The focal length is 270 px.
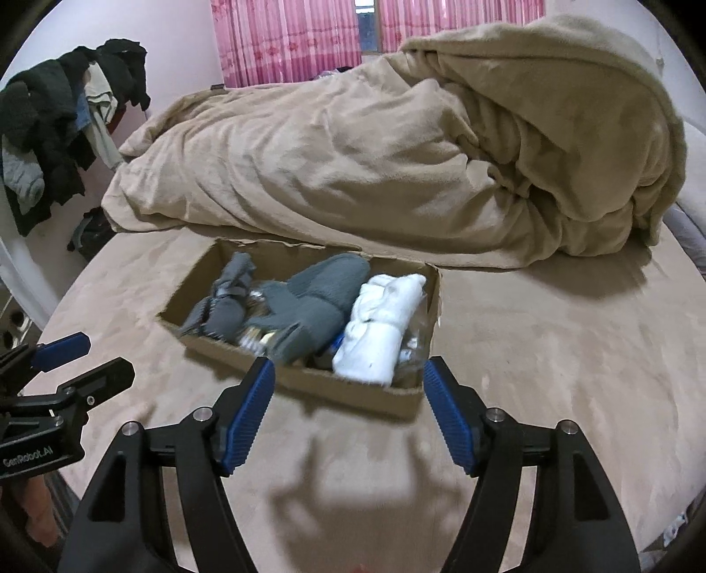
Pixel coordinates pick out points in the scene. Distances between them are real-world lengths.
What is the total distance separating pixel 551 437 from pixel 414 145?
0.284 metres

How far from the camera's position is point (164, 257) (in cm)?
39.5

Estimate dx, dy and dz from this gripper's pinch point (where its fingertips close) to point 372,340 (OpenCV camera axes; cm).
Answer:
(1.4, -0.4, 3.9)

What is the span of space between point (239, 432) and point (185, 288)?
0.230m

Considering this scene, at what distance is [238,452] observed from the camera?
7.0cm

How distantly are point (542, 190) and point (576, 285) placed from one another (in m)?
0.148

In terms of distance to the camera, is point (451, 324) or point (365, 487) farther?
point (451, 324)

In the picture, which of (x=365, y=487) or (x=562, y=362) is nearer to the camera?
(x=365, y=487)

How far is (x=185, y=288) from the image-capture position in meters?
0.253

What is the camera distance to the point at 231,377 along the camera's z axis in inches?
9.45

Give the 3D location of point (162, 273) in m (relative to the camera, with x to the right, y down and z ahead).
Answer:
(-0.302, -0.025, 0.367)

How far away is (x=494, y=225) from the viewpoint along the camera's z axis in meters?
0.306

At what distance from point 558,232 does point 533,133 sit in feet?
0.485

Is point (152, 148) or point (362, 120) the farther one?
point (152, 148)

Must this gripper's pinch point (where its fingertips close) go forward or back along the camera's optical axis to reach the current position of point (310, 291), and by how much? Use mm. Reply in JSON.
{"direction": "forward", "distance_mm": 76}

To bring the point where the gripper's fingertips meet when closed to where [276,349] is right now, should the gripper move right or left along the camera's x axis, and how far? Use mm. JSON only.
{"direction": "left", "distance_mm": 48}

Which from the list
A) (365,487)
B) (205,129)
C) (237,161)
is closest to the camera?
(365,487)

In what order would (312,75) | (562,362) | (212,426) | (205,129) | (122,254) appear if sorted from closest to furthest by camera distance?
(212,426) < (562,362) < (205,129) < (122,254) < (312,75)

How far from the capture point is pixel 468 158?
11.23 inches

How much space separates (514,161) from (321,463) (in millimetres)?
403

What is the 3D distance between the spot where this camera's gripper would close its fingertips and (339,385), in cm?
5.6

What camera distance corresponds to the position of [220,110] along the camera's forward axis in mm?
445

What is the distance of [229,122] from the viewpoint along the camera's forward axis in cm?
37.9

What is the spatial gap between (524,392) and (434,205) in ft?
0.730

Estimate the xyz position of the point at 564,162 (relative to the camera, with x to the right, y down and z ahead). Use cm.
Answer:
(26.5, -15.5, 22.7)

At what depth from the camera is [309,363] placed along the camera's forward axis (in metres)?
0.193

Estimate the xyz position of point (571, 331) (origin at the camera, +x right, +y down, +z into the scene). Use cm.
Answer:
(27.2, 5.1, 24.6)
